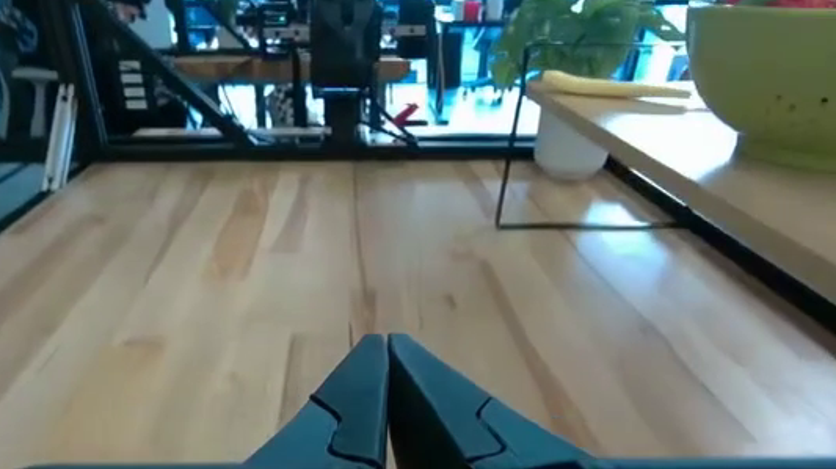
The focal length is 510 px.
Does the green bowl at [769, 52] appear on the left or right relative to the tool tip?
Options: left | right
right

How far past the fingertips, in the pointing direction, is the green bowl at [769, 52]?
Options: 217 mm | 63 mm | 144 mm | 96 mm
144 mm

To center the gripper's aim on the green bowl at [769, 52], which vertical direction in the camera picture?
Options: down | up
up

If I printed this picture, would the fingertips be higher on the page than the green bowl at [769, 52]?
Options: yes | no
no

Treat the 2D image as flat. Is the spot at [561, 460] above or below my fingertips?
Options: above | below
below

